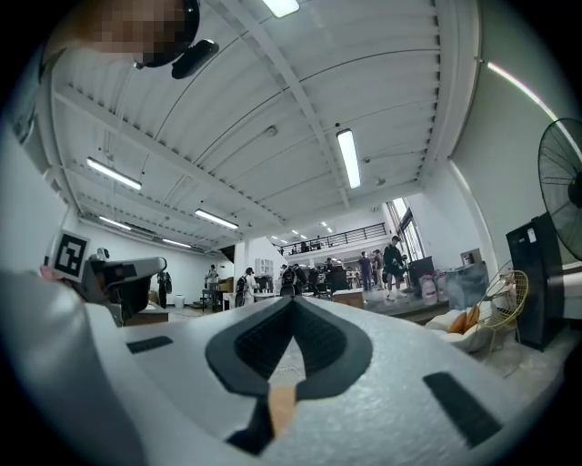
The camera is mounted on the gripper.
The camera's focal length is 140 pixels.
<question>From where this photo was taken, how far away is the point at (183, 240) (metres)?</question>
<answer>about 4.796 metres</answer>
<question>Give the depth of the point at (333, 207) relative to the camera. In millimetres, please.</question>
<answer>about 3473 millimetres</answer>
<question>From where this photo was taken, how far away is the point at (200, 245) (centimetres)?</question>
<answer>about 526.6 centimetres</answer>
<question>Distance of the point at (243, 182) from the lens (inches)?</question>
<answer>about 96.0 inches</answer>
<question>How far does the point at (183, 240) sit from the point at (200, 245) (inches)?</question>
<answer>about 29.8 inches</answer>
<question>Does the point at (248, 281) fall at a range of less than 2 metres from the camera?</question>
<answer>nope</answer>
